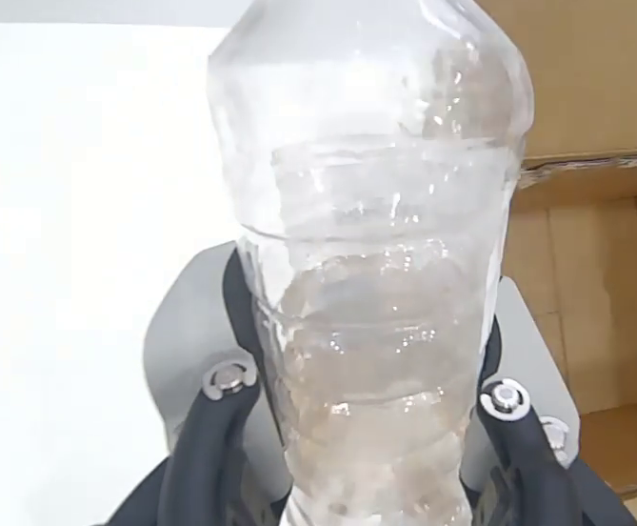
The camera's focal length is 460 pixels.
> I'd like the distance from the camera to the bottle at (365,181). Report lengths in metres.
0.08 meters
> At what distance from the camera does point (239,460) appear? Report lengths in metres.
0.08 meters
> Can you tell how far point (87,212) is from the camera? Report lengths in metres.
0.43 meters
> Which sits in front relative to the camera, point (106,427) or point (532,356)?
point (532,356)
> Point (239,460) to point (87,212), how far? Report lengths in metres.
0.41 meters
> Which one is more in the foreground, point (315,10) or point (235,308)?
point (315,10)
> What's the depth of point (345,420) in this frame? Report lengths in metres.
0.09 meters
